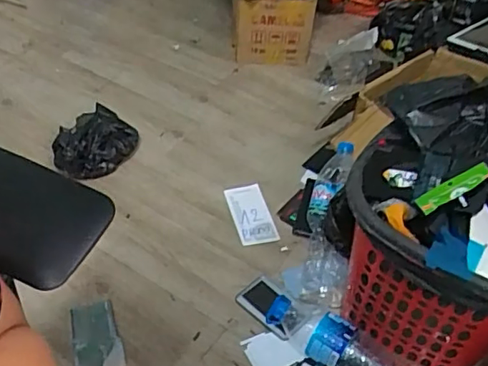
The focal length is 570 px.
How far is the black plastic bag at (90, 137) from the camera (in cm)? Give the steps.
Endpoints: (59, 171), (121, 119)
Real size ≈ 19.1 cm
Size in the image = √((121 − 59)² + (171 − 119)²) = 81 px
Distance from the camera = focal length × real size ÷ size in the image = 570 × 19.1 ÷ 81 = 134.4 cm
